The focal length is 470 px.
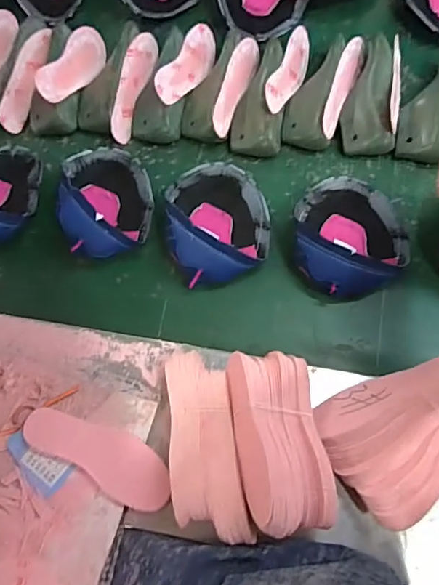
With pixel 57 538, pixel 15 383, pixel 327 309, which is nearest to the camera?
pixel 57 538

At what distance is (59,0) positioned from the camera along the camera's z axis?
35.02 inches

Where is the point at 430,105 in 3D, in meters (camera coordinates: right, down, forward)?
(0.316, -0.277, 0.741)

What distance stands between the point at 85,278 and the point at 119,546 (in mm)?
373

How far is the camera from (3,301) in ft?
2.282

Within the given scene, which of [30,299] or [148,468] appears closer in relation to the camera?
[148,468]

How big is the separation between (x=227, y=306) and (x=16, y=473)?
35.5 centimetres

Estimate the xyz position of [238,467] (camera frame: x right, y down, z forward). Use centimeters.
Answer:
(2.1, 19.6, 51.3)

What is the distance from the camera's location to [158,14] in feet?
2.881

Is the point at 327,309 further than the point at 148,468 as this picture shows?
Yes

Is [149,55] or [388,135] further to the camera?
[149,55]

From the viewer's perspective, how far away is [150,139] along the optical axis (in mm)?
796

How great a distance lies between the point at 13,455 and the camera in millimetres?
570

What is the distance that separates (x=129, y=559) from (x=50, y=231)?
1.574 feet

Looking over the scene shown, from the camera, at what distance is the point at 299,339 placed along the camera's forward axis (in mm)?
657

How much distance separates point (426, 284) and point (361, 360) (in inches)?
5.86

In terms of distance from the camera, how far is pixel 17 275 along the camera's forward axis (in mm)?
711

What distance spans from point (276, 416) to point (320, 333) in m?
0.165

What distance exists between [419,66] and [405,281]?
1.294 ft

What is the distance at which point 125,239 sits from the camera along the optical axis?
0.680 m

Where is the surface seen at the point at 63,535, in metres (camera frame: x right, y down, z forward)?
(-0.187, 0.293, 0.540)

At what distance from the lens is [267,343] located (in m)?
0.655

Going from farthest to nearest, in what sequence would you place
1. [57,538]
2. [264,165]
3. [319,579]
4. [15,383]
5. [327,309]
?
[264,165]
[327,309]
[15,383]
[57,538]
[319,579]
